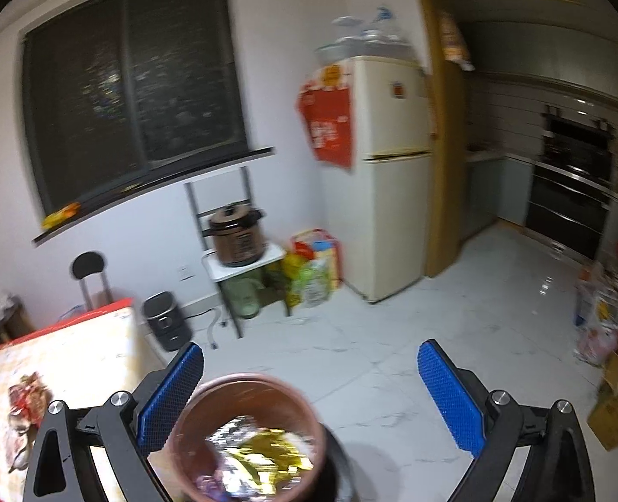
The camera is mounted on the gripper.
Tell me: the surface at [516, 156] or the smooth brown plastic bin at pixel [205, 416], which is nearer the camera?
The smooth brown plastic bin at pixel [205, 416].
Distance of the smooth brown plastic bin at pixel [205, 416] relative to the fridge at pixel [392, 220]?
1.24 meters.
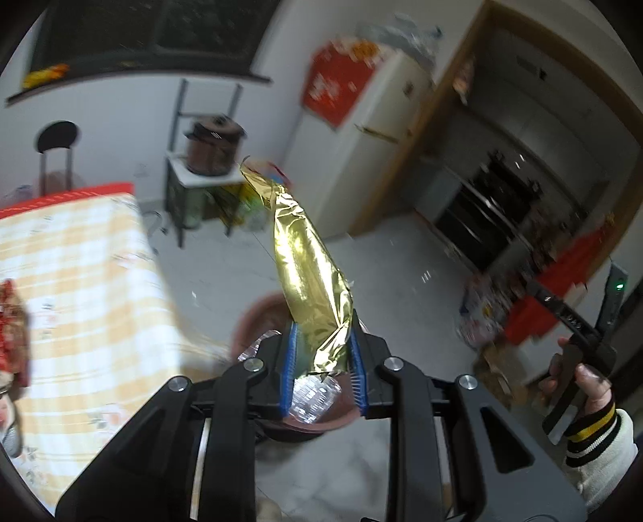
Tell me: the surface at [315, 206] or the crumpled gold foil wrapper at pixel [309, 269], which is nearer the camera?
The crumpled gold foil wrapper at pixel [309, 269].
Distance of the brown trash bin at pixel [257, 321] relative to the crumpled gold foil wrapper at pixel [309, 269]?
0.34 meters.
